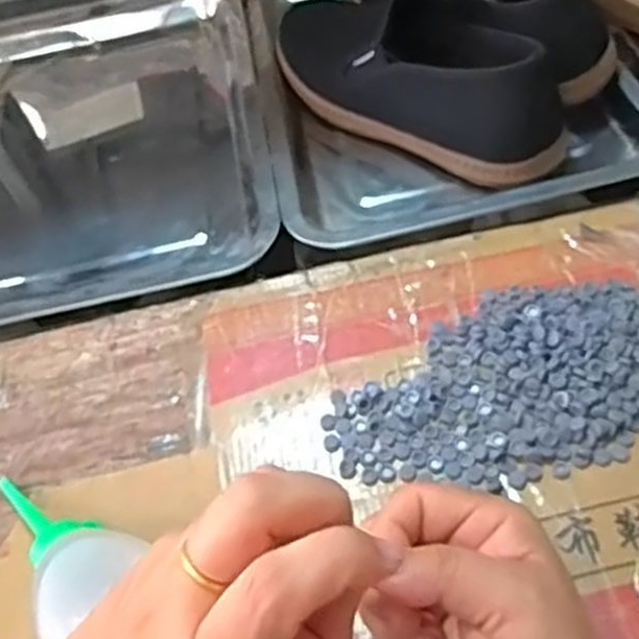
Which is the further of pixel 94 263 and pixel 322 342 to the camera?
pixel 94 263

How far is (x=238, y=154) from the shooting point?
1.977 ft

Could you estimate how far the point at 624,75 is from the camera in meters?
0.558

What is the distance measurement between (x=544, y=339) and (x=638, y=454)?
0.254ft

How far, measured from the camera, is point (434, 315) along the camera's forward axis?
1.593 feet

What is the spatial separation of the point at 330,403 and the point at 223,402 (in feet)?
0.201

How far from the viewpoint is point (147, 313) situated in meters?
0.522

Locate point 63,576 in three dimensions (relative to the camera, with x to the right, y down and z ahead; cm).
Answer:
(-11.2, 11.2, 37.7)

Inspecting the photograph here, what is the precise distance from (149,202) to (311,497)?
397 millimetres

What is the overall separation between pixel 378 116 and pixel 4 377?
296 millimetres

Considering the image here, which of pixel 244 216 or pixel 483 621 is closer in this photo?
pixel 483 621

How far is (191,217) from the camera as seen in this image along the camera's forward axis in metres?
0.583

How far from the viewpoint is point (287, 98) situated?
63.8 centimetres

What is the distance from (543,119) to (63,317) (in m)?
0.335

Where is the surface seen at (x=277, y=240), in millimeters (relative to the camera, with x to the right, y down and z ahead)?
(-27, -52, 530)

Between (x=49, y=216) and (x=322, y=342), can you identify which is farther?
(x=49, y=216)

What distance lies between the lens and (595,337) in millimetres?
441

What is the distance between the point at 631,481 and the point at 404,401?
12.4cm

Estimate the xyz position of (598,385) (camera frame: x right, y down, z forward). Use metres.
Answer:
(0.149, 0.035, 0.430)

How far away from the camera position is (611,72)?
0.549m

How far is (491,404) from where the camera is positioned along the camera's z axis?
44.2 centimetres

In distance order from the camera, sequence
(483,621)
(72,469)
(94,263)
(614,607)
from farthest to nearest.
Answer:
(94,263), (72,469), (614,607), (483,621)

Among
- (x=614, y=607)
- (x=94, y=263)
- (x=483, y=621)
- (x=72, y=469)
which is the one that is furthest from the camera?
(x=94, y=263)
